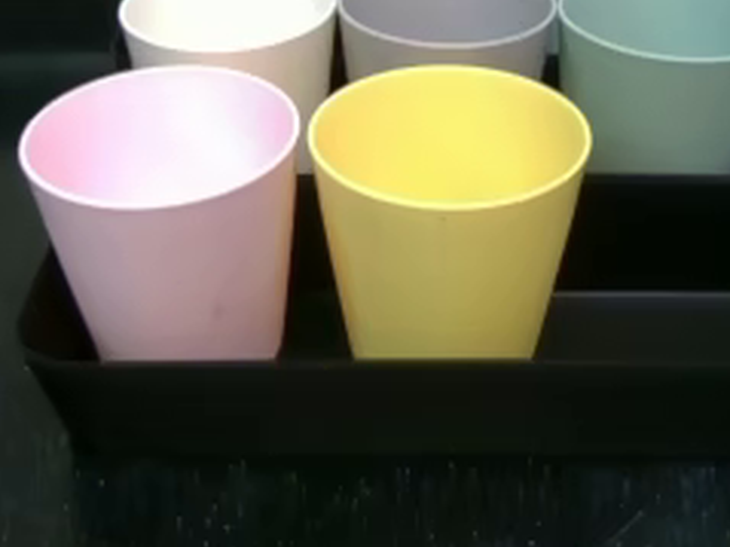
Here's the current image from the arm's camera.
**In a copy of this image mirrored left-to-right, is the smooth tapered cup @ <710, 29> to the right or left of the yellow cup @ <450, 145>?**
left

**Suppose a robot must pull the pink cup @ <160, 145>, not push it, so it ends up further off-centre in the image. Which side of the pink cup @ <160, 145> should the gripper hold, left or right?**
left

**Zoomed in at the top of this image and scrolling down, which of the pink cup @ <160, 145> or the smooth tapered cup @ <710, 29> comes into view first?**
the smooth tapered cup

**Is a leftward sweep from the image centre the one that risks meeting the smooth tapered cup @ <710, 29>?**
no

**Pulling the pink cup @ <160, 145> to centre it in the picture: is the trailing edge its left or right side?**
left

